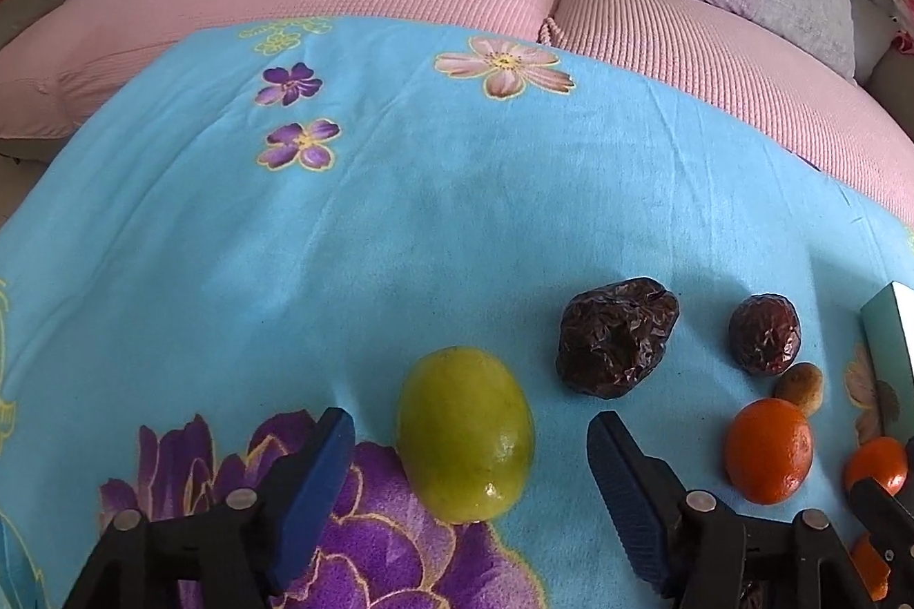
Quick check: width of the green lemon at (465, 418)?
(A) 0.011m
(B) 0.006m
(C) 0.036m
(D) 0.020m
C
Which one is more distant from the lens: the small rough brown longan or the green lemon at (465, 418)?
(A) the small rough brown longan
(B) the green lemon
A
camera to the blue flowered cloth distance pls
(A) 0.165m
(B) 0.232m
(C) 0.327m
A
